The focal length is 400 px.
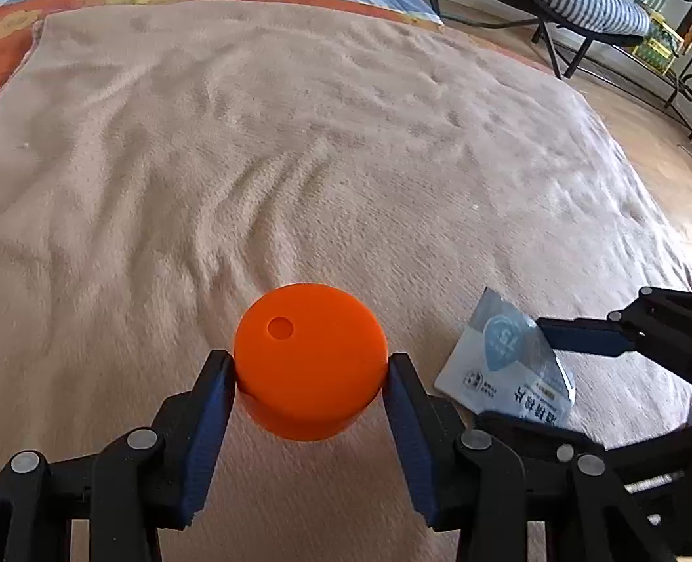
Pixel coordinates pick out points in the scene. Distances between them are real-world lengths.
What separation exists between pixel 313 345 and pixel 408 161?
0.172 m

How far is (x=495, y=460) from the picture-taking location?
74 millimetres

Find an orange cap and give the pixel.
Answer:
(309, 361)

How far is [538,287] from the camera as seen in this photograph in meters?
0.230

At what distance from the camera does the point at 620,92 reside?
5.394 ft

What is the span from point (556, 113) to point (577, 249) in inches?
8.14

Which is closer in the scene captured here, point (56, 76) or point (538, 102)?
point (56, 76)

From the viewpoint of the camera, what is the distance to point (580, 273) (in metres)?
0.251

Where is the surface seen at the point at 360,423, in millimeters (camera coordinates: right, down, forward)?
(7, 59, 160)

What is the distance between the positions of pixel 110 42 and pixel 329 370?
0.987 feet

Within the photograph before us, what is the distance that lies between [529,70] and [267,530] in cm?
53.6

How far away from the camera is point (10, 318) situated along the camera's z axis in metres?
0.133

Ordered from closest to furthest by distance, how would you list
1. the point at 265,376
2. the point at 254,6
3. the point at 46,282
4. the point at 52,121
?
the point at 265,376, the point at 46,282, the point at 52,121, the point at 254,6

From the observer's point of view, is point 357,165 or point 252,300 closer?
point 252,300

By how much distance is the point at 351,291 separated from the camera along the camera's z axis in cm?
19.0

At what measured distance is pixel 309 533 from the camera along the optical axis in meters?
0.133

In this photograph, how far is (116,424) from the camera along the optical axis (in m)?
0.130

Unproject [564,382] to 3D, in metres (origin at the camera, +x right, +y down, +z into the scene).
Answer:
(0.117, 0.055, 0.189)
